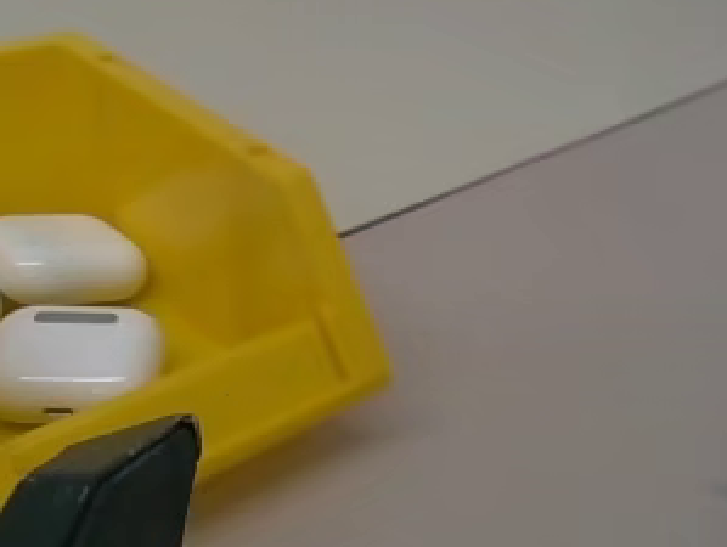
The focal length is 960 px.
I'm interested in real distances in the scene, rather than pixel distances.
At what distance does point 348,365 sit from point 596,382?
10.1cm

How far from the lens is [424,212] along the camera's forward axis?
1.343 feet

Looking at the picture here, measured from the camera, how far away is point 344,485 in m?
0.27

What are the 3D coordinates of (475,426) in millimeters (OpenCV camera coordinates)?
(34, 47, 290)

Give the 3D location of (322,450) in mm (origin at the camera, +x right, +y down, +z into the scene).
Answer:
(-12, 52, 277)

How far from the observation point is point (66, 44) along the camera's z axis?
1.106 feet

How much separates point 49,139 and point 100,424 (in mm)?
159

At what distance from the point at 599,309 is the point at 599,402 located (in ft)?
0.19

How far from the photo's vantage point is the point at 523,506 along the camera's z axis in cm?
26.1

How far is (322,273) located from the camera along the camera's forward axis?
257 millimetres

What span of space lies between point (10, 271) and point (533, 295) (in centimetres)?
18.1

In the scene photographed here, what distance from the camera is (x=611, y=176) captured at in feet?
1.48

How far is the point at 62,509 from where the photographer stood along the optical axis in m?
0.07

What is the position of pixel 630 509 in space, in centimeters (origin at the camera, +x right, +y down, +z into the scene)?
(7.6, 6.7, 26.2)

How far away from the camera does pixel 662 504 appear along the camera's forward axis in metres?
0.26

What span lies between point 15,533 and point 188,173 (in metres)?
0.23

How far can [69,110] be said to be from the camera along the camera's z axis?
343mm

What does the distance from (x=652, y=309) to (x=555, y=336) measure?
1.81 inches
